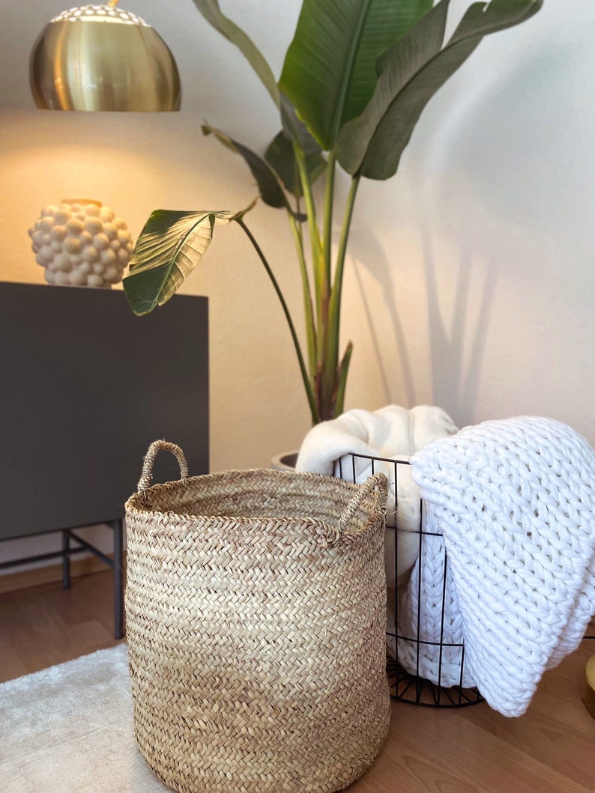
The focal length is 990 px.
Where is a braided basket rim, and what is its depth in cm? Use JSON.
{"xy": [251, 472], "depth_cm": 170.3}
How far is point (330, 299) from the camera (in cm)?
204.7
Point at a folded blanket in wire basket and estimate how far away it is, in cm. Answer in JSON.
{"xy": [388, 444], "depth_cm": 176.6}
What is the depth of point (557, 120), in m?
1.957
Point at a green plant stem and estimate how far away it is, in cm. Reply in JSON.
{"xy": [337, 290], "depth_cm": 203.5}
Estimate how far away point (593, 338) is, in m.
1.932
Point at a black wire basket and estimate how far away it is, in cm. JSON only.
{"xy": [417, 597], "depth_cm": 163.1}
